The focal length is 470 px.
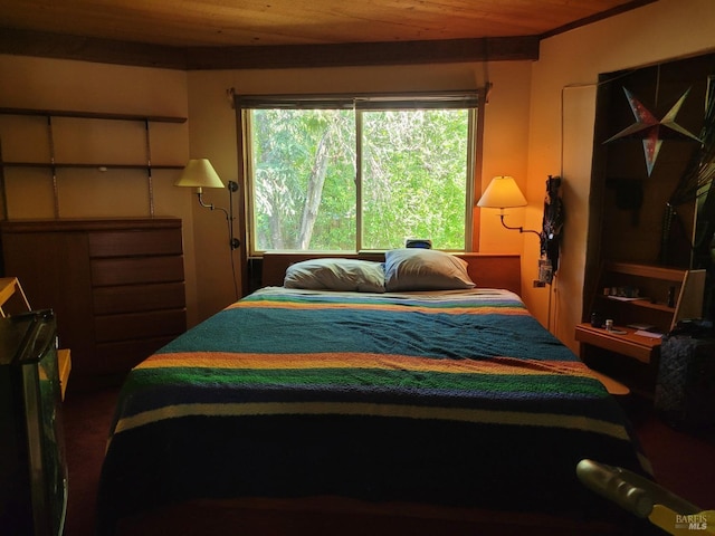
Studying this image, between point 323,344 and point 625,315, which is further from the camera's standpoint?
point 625,315

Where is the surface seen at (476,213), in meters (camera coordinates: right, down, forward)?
(0.88, -0.40, 3.52)

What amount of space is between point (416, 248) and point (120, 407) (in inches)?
88.9

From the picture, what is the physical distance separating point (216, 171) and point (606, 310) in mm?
2922

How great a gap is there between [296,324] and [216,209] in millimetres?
1764

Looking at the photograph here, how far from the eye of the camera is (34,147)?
3234 mm

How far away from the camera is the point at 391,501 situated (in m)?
1.49

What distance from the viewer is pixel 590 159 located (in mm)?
2914

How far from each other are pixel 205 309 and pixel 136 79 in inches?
69.5

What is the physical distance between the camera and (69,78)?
10.7 ft

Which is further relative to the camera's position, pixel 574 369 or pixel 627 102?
pixel 627 102

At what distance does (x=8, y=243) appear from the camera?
2.81 meters

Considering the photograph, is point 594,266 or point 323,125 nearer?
point 594,266

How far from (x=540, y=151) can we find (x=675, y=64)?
89 cm

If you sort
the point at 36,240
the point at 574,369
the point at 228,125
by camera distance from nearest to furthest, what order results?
the point at 574,369, the point at 36,240, the point at 228,125

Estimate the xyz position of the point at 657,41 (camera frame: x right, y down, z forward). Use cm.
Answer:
(158, -119, 250)

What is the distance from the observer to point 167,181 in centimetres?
355

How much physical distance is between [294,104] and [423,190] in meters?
1.16

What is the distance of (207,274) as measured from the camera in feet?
12.2

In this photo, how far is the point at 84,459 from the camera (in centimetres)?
229

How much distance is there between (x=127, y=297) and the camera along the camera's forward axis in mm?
3125

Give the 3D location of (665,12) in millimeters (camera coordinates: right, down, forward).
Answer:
(1590, -1319, 2445)

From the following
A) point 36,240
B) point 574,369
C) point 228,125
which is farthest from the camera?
point 228,125
